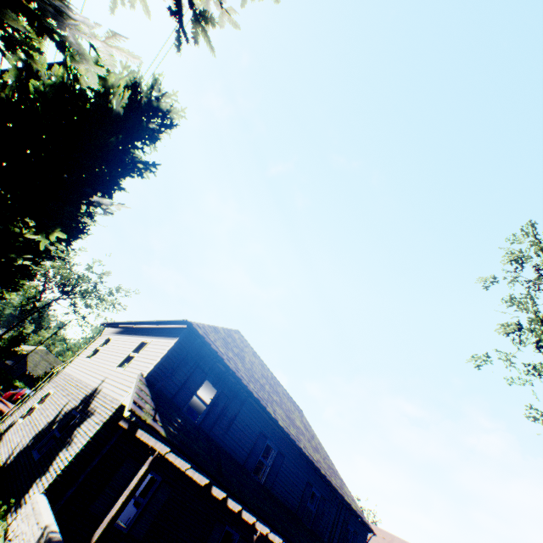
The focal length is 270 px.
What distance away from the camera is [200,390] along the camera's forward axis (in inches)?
647

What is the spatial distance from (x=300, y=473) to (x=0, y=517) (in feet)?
40.8

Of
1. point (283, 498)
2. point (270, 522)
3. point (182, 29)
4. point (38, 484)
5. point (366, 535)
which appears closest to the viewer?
point (182, 29)

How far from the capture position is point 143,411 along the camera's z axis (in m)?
8.52

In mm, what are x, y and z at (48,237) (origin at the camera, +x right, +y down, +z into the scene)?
(-7863, -1213, 9586)

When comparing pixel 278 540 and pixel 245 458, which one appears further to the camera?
pixel 245 458

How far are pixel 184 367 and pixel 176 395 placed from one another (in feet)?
3.37

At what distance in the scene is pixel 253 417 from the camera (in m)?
12.9

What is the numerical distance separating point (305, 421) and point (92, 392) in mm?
15732

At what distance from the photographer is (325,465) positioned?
58.0 ft

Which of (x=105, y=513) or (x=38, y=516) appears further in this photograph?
(x=105, y=513)

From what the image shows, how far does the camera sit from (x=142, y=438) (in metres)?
7.46

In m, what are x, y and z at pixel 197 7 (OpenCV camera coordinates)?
(-0.77, -2.74, 2.82)

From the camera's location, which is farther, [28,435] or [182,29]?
[28,435]

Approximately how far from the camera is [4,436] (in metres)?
12.1

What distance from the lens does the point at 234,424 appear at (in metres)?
12.1

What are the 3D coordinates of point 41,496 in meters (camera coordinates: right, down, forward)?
(-6.15, 6.01, 7.25)

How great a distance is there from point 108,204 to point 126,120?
2.02 metres

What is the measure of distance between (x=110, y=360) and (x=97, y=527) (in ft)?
20.6

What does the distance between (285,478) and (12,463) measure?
450 inches

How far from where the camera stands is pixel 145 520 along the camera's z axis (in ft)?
29.7

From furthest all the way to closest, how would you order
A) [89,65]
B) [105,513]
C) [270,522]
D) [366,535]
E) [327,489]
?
[366,535], [327,489], [270,522], [105,513], [89,65]

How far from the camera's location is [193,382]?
430 inches
